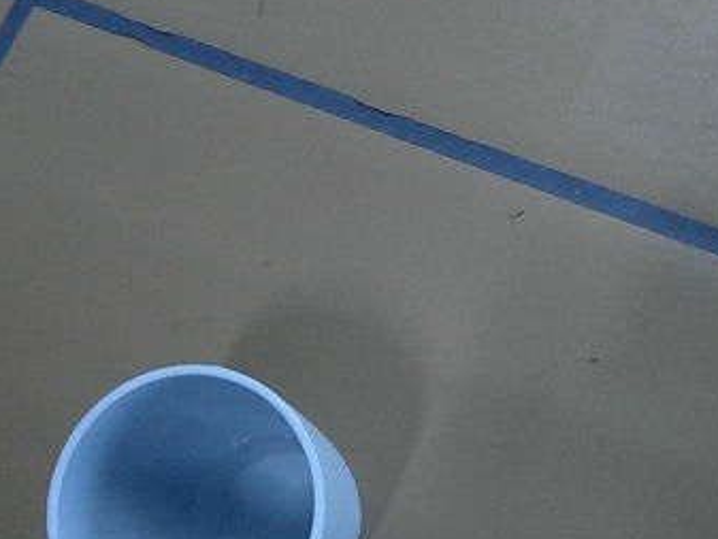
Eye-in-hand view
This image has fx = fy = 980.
[request] What's the camera depth reading for the surface at (582,152)?
[reply] 379 millimetres
[request] How far away does the surface at (30,13) sit from the point where this was shot?
[reply] 450 millimetres
[request] Need depth of the surface at (437,486) from the camera.
[reply] 354 millimetres
[request] How far back from the lens is the surface at (278,107)?
[reply] 411 millimetres
[request] Could you work out the distance between the surface at (437,486) and the surface at (30,13)?
[reply] 272 millimetres
[request] Estimate how far from the lens the surface at (122,361) is.
[reply] 395 millimetres
